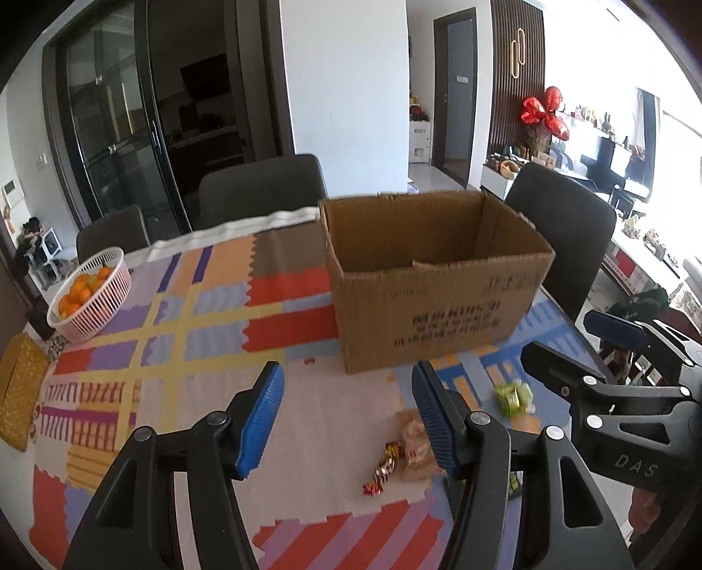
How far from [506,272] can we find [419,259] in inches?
6.78

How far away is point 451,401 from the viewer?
85 millimetres

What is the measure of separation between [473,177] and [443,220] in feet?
8.55

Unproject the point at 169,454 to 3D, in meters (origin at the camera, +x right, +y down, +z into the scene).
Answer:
(-0.056, 0.049, 0.060)

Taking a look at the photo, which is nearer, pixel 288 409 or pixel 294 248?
pixel 288 409

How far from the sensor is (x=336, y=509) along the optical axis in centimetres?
19.9

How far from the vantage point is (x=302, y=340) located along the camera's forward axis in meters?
0.35

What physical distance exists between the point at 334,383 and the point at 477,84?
2851 mm

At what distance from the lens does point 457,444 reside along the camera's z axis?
67 mm

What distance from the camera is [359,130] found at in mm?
1167

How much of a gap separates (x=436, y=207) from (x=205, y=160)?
334.4cm

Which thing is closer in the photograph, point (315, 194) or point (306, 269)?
point (306, 269)

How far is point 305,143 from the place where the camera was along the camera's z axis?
1.16 metres

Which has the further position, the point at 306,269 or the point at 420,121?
the point at 420,121

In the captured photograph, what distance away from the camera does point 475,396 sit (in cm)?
27.4

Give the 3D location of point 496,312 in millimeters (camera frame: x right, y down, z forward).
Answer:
(164, 16, 267)

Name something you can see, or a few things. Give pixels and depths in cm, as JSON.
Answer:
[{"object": "twisted candy", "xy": [383, 468], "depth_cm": 21.2}, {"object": "patterned table mat", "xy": [176, 351], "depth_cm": 34.1}, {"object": "tan packet", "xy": [415, 445], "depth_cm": 21.7}, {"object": "green packet", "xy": [514, 397], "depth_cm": 25.1}]

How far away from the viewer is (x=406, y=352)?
0.29m
